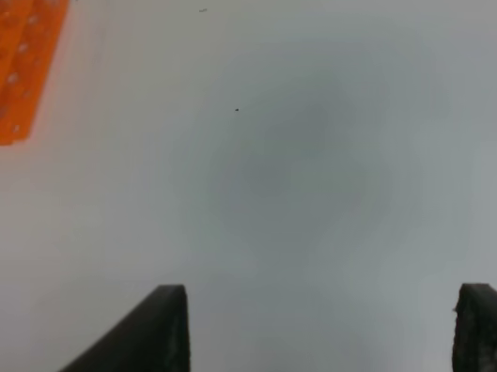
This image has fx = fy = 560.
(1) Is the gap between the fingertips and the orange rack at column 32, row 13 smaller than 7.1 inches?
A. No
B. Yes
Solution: A
